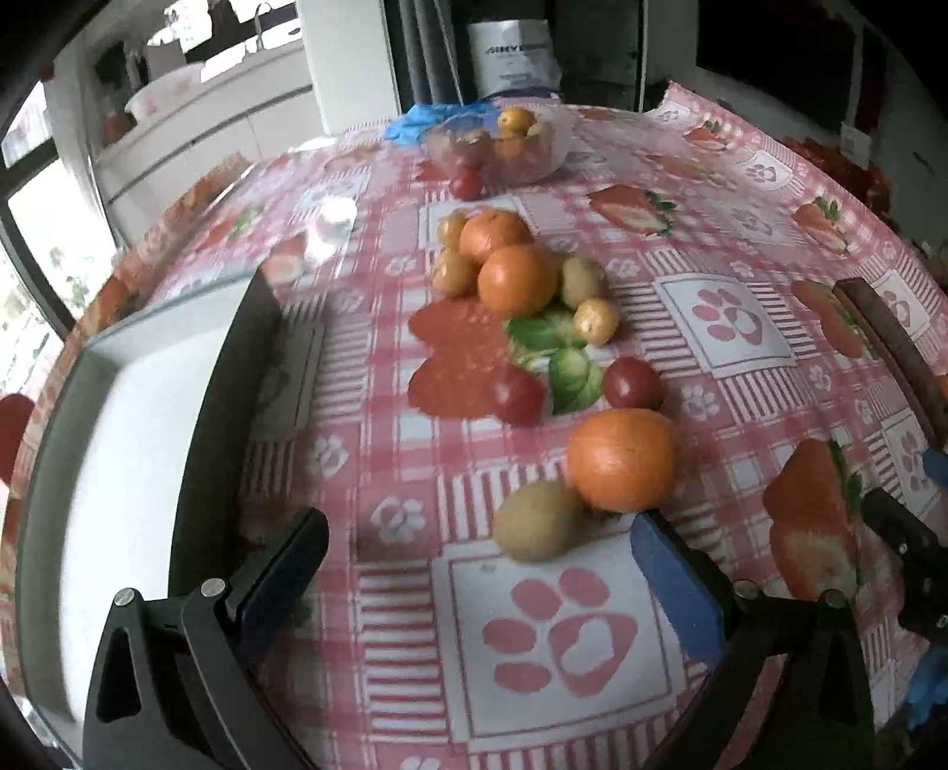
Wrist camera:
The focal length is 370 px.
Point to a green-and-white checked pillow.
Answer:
This photo doesn't show any green-and-white checked pillow.
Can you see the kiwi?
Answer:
Yes.
